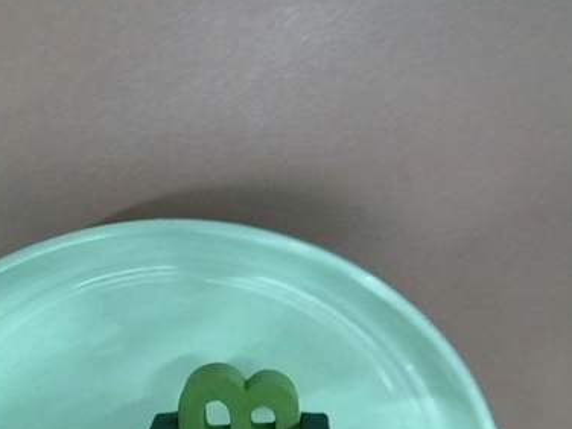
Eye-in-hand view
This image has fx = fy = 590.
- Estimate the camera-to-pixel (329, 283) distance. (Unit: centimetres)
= 16.7
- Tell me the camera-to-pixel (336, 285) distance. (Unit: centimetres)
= 16.7
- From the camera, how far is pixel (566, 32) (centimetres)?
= 18.2
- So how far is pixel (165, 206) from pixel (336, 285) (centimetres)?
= 5.6
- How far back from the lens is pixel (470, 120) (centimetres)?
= 18.3
